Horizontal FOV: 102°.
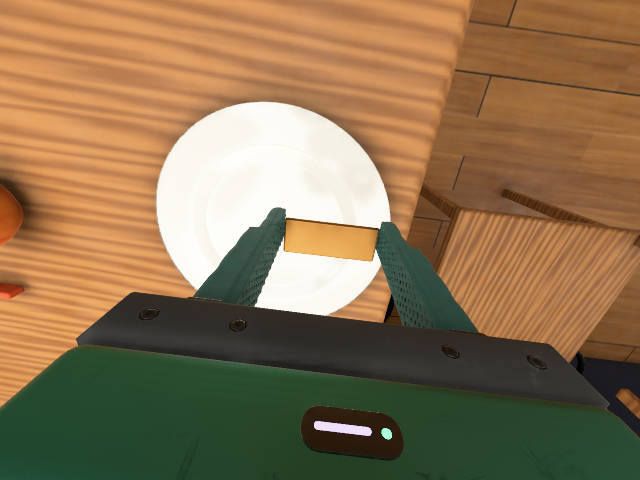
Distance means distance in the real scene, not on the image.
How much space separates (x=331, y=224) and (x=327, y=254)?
0.026m

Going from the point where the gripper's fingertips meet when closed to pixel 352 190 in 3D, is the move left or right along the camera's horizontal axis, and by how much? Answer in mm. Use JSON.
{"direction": "right", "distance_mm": 24}

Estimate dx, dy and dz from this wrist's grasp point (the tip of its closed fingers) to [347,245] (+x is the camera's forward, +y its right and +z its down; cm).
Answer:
(0.2, 1.3, 1.3)

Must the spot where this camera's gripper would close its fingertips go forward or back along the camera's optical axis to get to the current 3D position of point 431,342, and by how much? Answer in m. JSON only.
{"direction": "back", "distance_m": 0.134}

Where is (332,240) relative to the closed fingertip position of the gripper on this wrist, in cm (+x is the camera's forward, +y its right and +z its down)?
(0.1, 0.1, 0.9)

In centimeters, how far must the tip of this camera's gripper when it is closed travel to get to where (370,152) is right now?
10.9

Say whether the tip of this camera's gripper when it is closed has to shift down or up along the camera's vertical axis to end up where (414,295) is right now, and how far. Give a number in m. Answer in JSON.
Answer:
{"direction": "down", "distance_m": 0.035}

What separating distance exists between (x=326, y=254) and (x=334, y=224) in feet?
0.088

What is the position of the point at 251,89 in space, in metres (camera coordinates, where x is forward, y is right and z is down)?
(0.249, -0.065, -0.144)

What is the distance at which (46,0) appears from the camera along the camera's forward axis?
0.748ft

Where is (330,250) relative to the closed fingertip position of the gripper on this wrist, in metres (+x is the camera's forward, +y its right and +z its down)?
(0.004, -0.001, 0.018)

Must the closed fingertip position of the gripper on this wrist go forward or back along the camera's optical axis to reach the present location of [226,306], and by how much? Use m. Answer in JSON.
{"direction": "back", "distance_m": 0.131}

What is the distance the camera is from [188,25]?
0.758 feet

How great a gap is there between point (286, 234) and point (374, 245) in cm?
7.1

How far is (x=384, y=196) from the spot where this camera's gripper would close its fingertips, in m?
0.093

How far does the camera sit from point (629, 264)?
0.616m

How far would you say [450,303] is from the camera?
0.365 feet

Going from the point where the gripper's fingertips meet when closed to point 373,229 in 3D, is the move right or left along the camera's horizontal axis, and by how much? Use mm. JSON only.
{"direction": "right", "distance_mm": 32}

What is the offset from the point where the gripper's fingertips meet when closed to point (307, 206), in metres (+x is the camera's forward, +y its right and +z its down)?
(0.081, -0.023, -0.028)

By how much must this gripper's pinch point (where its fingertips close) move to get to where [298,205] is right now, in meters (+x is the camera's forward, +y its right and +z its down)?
(0.081, -0.033, -0.029)
